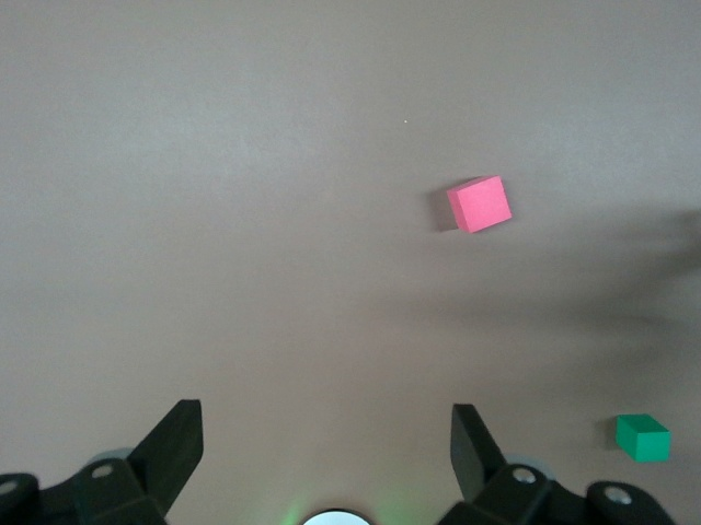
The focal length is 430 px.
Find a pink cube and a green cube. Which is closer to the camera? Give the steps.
Pink cube: pixel (478, 201), depth ≈ 55.6 cm
Green cube: pixel (643, 438), depth ≈ 63.4 cm
Depths: 55.6 < 63.4
Answer: pink cube
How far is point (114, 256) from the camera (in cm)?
62.9
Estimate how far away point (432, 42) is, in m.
0.572
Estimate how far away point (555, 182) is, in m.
0.609
